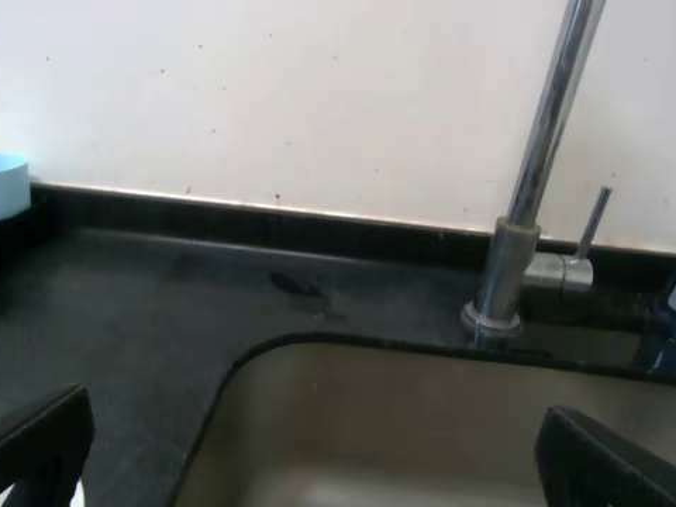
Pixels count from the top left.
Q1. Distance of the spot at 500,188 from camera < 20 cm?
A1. no

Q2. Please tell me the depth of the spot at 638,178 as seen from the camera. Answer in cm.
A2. about 50.2 cm

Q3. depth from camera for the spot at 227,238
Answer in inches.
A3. about 20.2 in

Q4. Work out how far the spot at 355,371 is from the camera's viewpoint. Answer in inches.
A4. about 15.9 in

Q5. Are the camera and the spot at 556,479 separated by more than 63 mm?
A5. yes

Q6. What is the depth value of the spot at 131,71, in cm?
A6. about 46.4 cm

